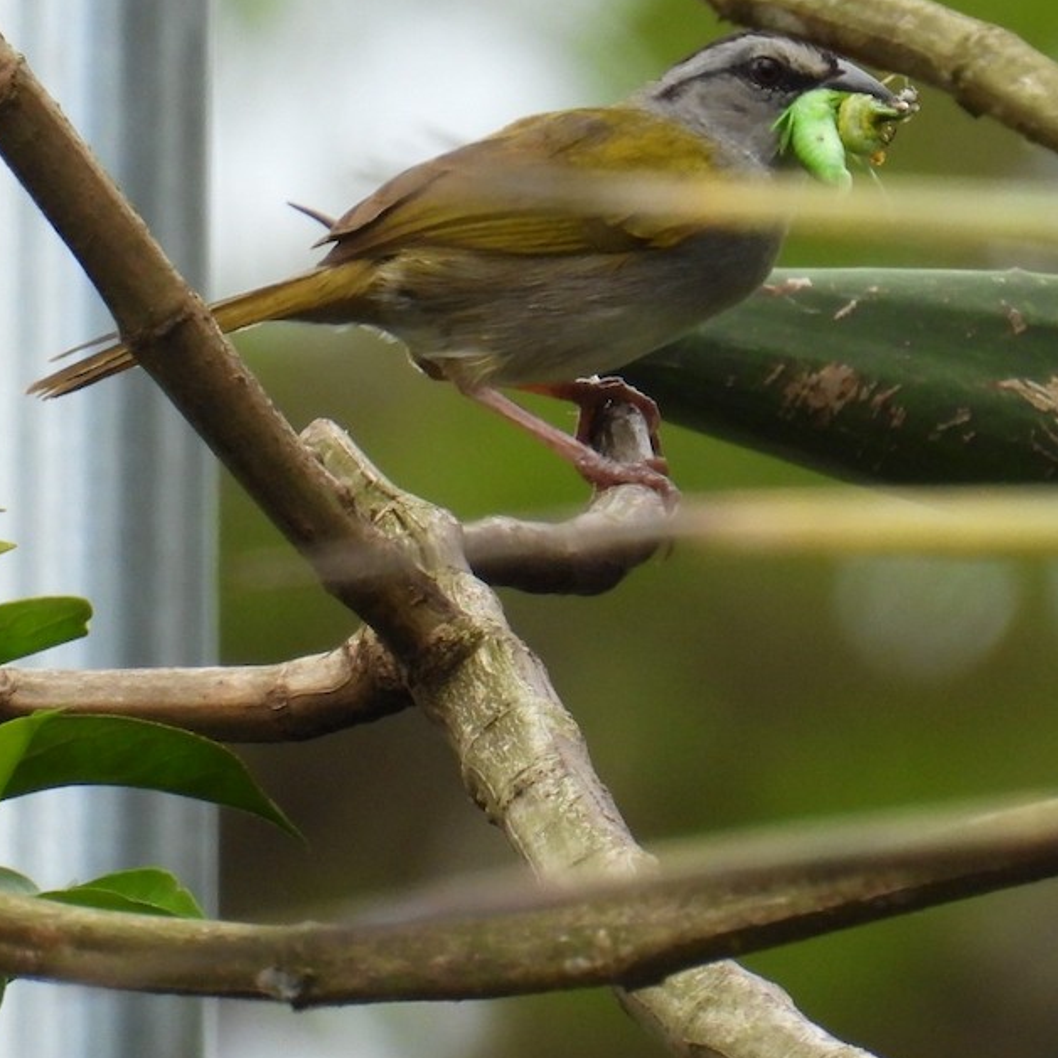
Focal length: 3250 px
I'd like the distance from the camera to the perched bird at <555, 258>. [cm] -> 54.0
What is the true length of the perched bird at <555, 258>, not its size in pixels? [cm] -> 15.0
